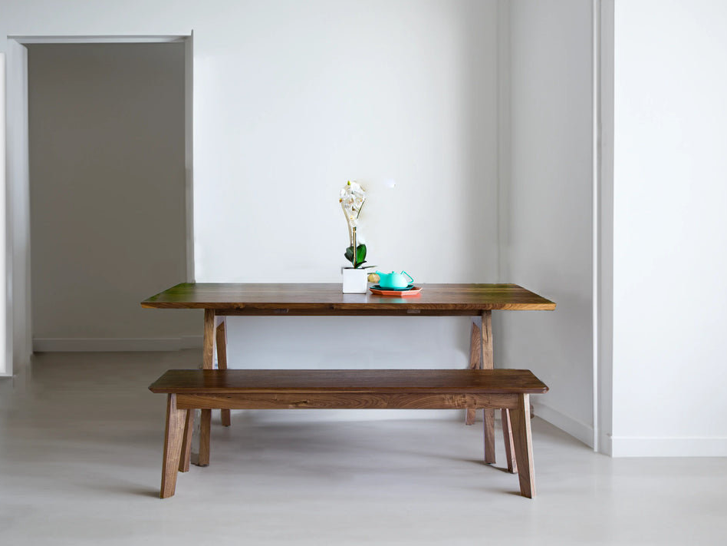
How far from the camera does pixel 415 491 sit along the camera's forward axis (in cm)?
269

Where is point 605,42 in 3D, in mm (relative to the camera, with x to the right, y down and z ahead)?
(1165, -1108, 3136)

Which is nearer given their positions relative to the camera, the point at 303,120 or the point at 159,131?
the point at 303,120

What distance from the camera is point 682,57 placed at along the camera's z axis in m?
3.08

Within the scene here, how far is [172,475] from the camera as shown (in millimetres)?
2601

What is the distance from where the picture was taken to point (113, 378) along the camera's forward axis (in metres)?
4.93

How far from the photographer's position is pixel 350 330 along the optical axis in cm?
400

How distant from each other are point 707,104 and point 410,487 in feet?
7.37

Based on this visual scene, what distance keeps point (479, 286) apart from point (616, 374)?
2.76 ft

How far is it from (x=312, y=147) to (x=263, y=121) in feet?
1.12

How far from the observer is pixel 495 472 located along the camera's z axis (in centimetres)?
293

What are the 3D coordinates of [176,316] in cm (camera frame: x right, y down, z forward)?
(-181, 42, 626)

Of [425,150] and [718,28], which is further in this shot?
[425,150]

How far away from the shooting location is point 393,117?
4.04m

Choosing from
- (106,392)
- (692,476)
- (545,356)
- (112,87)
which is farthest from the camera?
(112,87)

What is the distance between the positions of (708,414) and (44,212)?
5.80m

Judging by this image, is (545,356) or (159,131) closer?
(545,356)

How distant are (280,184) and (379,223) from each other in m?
0.67

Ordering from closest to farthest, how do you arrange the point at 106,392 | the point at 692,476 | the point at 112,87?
the point at 692,476 → the point at 106,392 → the point at 112,87

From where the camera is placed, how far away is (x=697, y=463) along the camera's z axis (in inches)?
119

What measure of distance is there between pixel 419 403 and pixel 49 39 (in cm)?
345

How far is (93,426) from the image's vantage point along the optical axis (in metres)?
3.61

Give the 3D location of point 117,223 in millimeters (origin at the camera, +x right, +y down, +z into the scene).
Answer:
(-2384, -483, 6248)
